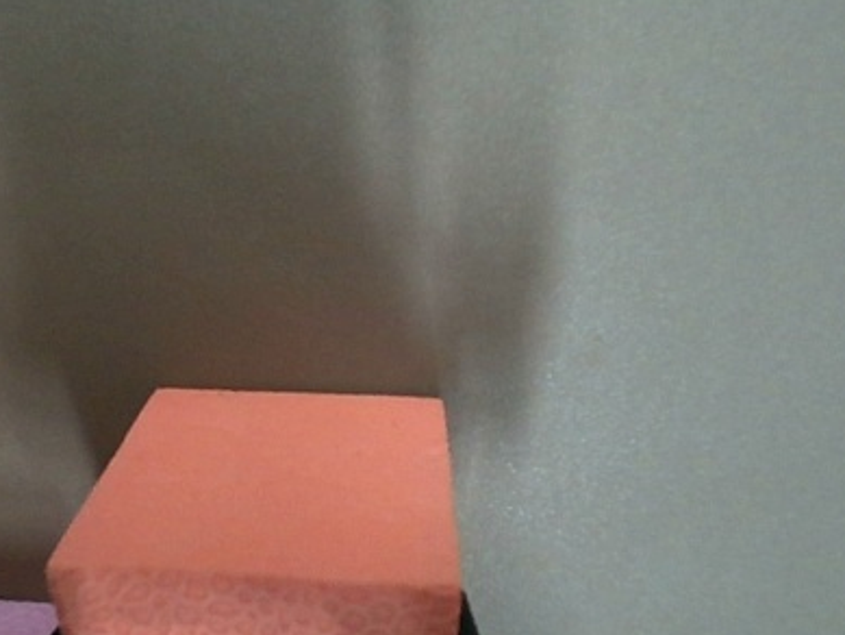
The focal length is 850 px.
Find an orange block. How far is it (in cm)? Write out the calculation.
Position in the image: (257, 570)
Edge pixels: (61, 618), (457, 618)
Size in the image = 457 - 61 = 396 px
True size ≈ 5.8 cm
Depth = focal length · true size / size in the image = 850 · 5.8 / 396 = 12.4 cm
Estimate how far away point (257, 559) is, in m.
0.124
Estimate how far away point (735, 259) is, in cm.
15.9
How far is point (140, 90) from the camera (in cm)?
15.6
